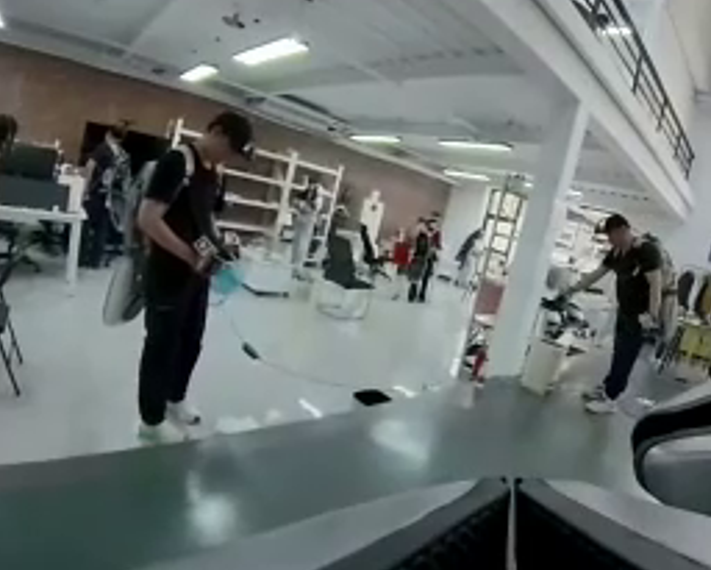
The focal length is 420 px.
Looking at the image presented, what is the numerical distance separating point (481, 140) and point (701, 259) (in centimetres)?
462.1

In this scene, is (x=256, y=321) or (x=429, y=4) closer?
(x=429, y=4)

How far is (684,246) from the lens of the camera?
5.772 meters

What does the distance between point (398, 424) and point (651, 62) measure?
191.80 inches

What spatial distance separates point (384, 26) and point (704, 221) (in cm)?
630.8

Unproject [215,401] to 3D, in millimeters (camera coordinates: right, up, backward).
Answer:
(-937, -749, -2839)

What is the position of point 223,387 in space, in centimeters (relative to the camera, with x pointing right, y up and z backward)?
(-94.0, -70.8, -305.5)

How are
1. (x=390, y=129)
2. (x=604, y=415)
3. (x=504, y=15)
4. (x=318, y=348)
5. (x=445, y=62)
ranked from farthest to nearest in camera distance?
(x=390, y=129)
(x=318, y=348)
(x=445, y=62)
(x=604, y=415)
(x=504, y=15)

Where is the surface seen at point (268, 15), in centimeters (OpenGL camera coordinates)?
(-92.7, 240.4, -361.0)

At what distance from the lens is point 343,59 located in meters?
4.358

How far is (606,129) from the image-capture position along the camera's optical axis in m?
3.241

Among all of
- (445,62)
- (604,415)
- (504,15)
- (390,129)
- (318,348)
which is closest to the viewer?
(504,15)

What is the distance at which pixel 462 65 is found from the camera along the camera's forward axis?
3381 millimetres

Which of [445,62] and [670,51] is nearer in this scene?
[445,62]

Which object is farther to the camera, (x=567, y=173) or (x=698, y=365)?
(x=698, y=365)

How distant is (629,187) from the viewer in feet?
17.580

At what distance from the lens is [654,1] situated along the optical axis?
3.900m

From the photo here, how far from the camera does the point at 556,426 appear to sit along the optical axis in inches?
97.13

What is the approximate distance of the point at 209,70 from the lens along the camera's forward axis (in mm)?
4917

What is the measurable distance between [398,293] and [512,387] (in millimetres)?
3676

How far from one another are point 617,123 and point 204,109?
5.504m

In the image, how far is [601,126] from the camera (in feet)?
10.472

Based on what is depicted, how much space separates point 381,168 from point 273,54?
125.20 inches
